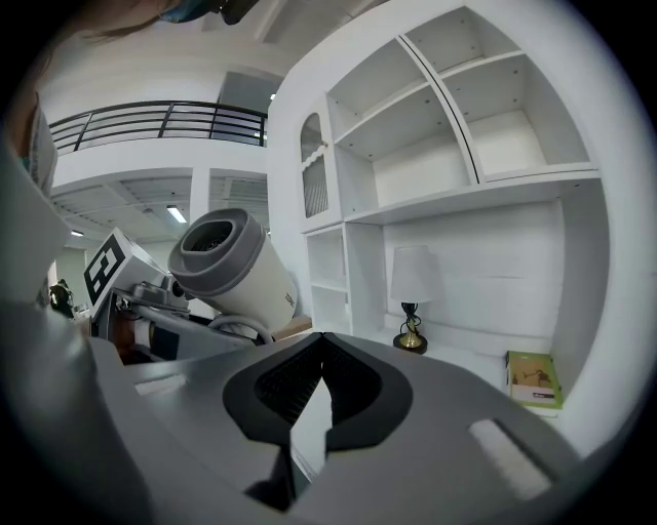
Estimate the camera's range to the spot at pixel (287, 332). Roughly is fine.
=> 92 centimetres
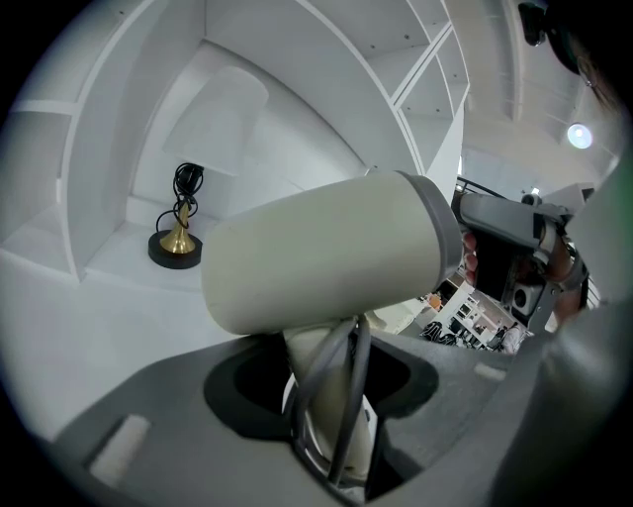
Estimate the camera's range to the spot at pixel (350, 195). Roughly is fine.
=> 7 centimetres
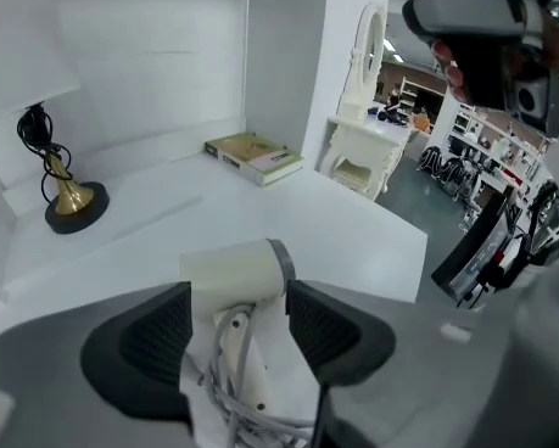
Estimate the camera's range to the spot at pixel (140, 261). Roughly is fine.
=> 22 centimetres
